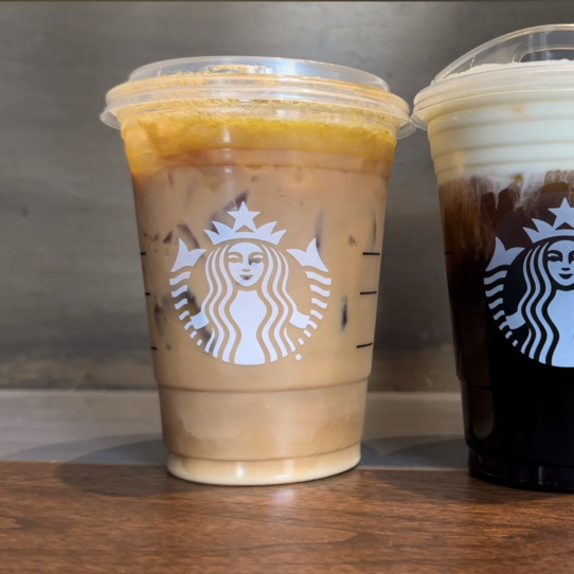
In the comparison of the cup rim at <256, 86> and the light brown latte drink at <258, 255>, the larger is the light brown latte drink.
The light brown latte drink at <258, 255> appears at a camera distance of 0.323 metres.
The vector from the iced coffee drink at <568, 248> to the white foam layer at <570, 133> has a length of 0.035 metres.
